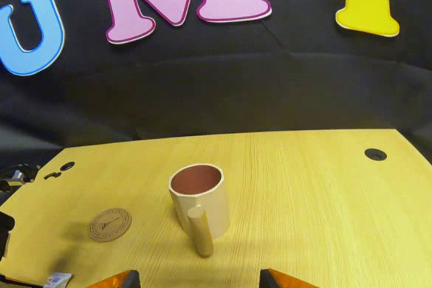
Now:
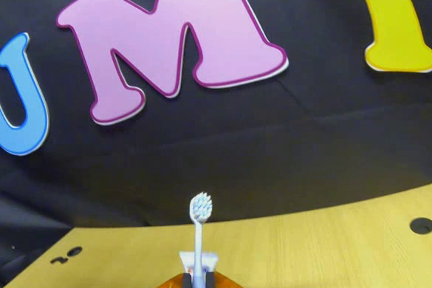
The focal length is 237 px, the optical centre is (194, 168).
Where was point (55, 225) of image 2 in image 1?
[47, 146]
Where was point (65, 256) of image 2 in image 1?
[58, 171]
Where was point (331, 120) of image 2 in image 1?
[301, 57]
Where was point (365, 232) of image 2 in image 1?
[325, 151]
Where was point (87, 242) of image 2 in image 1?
[79, 158]
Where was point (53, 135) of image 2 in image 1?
[65, 54]
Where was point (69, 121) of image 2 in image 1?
[83, 42]
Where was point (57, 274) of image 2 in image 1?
[50, 189]
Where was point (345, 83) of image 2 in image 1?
[315, 33]
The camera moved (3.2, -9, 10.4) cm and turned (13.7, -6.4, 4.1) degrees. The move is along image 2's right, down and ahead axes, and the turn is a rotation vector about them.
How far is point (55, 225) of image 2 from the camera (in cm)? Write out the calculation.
Match in image 1: (47, 146)
Lens distortion: too large to triangulate
Depth ≈ 70.2 cm
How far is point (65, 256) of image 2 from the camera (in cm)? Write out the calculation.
Match in image 1: (58, 171)
Lens distortion: too large to triangulate
Depth ≈ 57.5 cm
